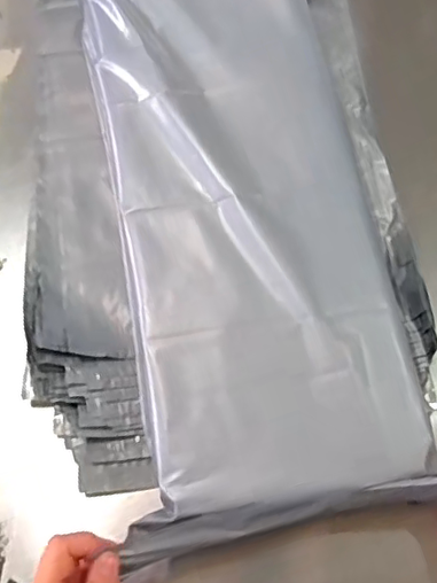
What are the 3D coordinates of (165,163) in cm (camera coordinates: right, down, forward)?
(-4.5, -11.0, 57.4)

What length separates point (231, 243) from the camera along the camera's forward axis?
1.773 feet

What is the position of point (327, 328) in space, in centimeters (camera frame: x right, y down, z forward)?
(8.5, 2.9, 51.3)

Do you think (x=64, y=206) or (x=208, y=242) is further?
(x=64, y=206)

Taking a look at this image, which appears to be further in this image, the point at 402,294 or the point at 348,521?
the point at 402,294

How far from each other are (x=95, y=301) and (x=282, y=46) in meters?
0.298

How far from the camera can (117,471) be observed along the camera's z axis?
58.6 centimetres

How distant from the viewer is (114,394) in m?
0.602

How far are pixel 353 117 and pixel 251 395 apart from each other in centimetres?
36.5

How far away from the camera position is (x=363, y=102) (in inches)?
28.31

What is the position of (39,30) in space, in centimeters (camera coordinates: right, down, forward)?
(-20.3, -29.7, 77.5)

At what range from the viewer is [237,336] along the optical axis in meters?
0.512

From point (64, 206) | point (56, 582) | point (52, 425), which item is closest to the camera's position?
point (56, 582)

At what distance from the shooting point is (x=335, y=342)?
20.11 inches

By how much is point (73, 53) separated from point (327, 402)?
48.4cm

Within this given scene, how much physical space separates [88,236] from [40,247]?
47mm

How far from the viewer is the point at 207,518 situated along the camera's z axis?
474 millimetres

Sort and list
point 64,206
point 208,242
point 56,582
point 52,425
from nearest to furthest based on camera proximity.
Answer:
1. point 56,582
2. point 208,242
3. point 52,425
4. point 64,206

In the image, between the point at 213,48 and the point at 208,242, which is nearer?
the point at 208,242

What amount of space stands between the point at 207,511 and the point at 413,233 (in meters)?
0.362

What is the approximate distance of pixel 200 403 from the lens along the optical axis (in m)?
0.494

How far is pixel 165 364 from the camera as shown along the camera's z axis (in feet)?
1.657

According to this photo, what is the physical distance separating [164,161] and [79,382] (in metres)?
0.210
